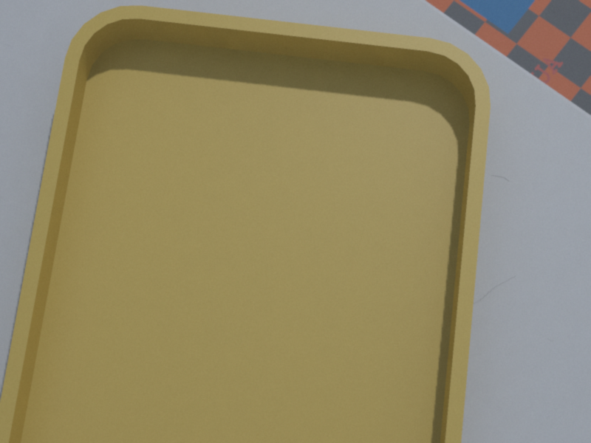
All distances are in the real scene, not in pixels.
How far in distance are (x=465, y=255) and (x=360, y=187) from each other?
0.04 m

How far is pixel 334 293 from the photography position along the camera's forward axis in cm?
41.6

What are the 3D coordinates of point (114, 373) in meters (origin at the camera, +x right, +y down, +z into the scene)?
(-0.055, 0.047, 0.409)

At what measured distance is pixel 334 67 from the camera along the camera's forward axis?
438mm

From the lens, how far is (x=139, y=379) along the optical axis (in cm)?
40.8

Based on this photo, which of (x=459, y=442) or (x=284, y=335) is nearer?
(x=459, y=442)

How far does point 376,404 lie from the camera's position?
406mm

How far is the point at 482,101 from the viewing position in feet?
1.37

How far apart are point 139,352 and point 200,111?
3.22 inches

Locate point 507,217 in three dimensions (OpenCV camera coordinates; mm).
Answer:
(68, -1, 426)

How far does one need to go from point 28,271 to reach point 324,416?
0.10 m

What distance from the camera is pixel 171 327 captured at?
1.355ft

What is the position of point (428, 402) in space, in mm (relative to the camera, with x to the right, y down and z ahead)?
(40, 55, 406)

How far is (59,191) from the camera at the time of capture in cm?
41.5

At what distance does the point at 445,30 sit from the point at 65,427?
0.588 feet

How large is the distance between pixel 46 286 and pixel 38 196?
0.03 meters

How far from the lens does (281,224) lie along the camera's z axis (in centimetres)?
42.2

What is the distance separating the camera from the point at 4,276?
42.1 centimetres

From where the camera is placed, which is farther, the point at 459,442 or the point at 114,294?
the point at 114,294

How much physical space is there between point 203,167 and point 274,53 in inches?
1.79
